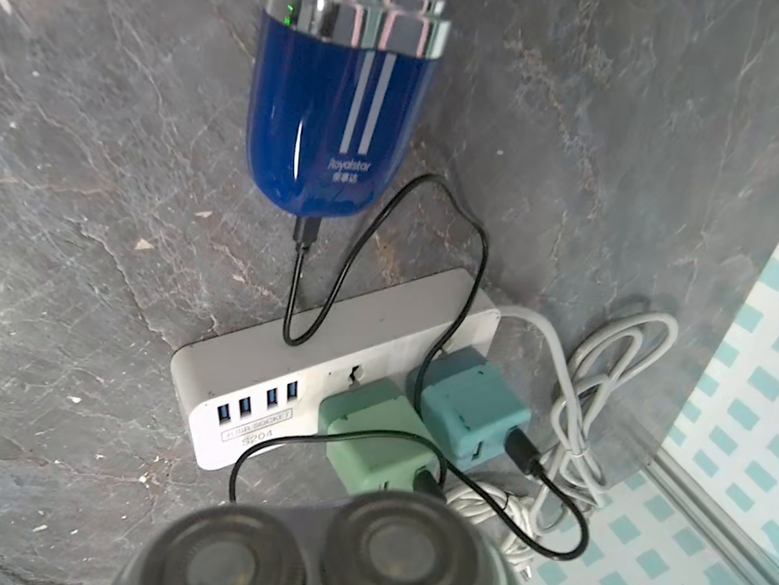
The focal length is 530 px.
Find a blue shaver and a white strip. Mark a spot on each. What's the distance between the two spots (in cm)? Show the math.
Blue shaver: pixel (354, 23), depth ≈ 14.0 cm
White strip: pixel (386, 73), depth ≈ 15.2 cm
Difference across the image ≈ 1.2 cm
Depth difference = 15.2 − 14.0 = 1.2 cm
Distance = √(difference across the image² + depth difference²) = √(1.2² + 1.2²) = 1.7 cm
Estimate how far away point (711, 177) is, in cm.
32.2
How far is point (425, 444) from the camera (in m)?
0.23
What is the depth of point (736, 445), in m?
0.64
